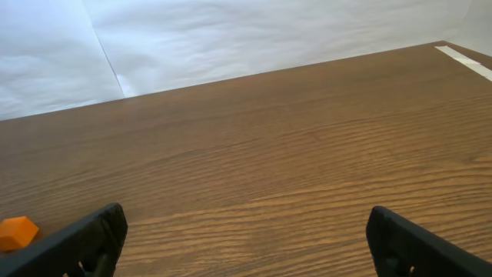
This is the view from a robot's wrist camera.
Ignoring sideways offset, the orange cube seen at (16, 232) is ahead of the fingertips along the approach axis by 12.7 centimeters.
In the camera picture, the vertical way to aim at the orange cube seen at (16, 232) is down.
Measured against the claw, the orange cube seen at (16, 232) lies left.
